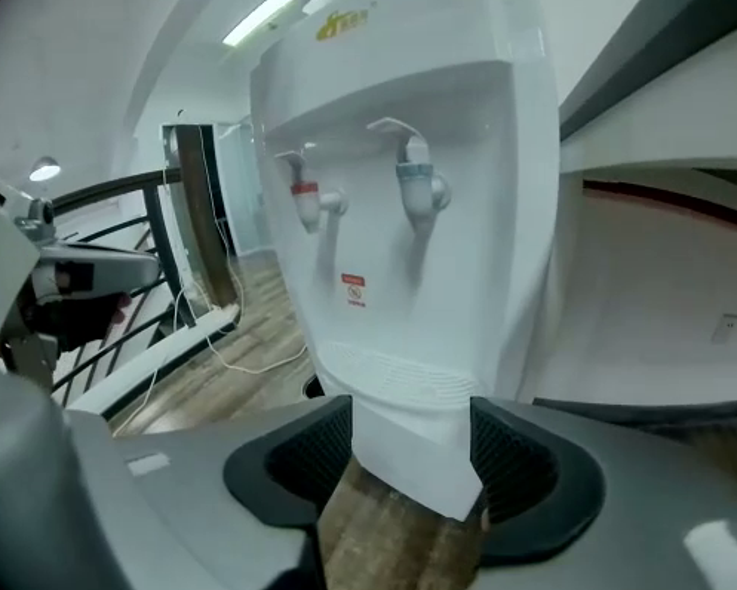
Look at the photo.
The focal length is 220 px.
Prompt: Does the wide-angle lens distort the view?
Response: Yes, straight edges look curved.

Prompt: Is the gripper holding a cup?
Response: No, it's empty.

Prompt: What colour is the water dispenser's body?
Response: The water dispenser's body is white.

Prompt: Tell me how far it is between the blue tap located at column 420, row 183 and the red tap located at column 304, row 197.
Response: 10.9 centimetres

